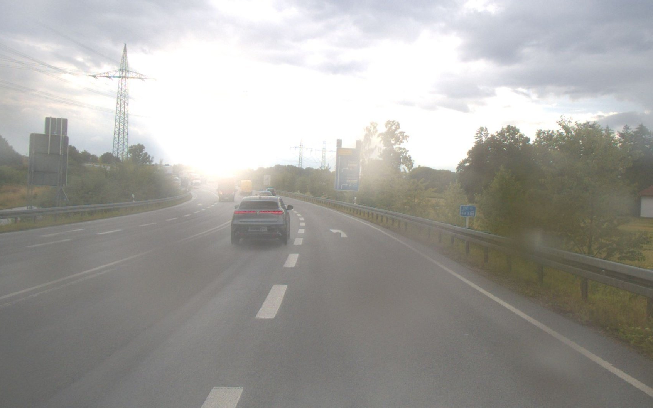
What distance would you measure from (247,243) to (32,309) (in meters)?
10.0

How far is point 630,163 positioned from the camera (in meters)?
25.3

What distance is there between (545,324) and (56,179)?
33598mm

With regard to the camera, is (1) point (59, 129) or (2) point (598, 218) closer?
(2) point (598, 218)

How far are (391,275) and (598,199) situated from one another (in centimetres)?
1543

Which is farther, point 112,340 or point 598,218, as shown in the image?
point 598,218

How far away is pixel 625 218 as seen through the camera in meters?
25.2

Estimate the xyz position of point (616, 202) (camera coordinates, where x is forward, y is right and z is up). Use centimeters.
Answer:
(2453, 1153, 5)

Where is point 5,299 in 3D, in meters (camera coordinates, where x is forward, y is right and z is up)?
(9.47, -4.82, -1.37)

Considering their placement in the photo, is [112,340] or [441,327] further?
[441,327]

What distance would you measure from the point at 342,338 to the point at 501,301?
3.40 meters

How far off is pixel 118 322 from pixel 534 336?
4.97m

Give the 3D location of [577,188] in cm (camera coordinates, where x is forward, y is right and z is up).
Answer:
(2619, 1065, 61)

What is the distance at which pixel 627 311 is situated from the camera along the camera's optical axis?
25.8ft

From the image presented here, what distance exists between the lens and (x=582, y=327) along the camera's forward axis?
7.38 m

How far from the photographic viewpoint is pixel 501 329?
23.9 feet

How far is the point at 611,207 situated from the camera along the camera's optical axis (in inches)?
971

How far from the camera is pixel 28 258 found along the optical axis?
15.7 metres

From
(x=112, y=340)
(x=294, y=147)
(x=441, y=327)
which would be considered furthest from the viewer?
(x=294, y=147)

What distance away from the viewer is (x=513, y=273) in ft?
43.4

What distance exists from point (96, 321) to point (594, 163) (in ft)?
69.6

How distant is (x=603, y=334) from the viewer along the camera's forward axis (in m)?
7.00

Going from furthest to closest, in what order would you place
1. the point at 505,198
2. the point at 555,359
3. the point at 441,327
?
the point at 505,198 > the point at 441,327 > the point at 555,359
